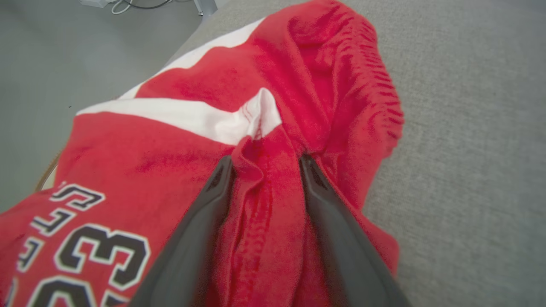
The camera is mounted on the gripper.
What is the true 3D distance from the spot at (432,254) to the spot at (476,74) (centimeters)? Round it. 9
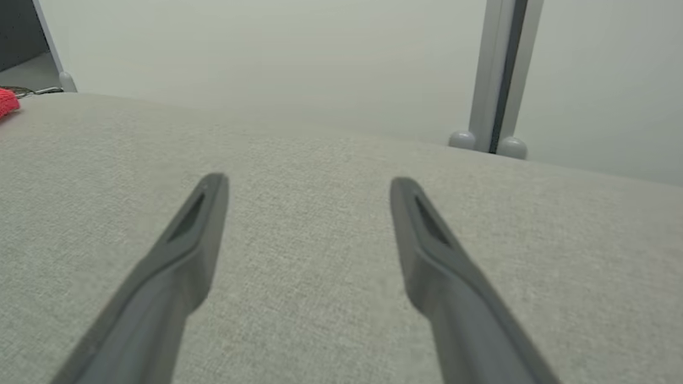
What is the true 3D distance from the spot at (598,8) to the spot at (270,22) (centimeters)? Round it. 47
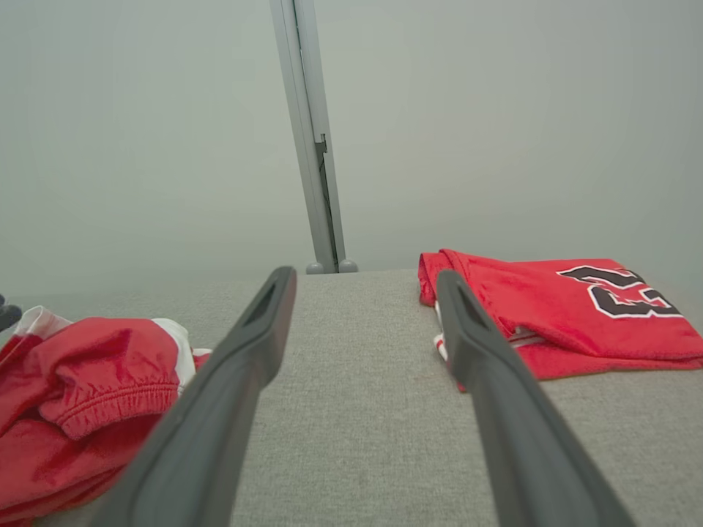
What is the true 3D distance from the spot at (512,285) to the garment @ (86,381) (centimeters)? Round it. 33
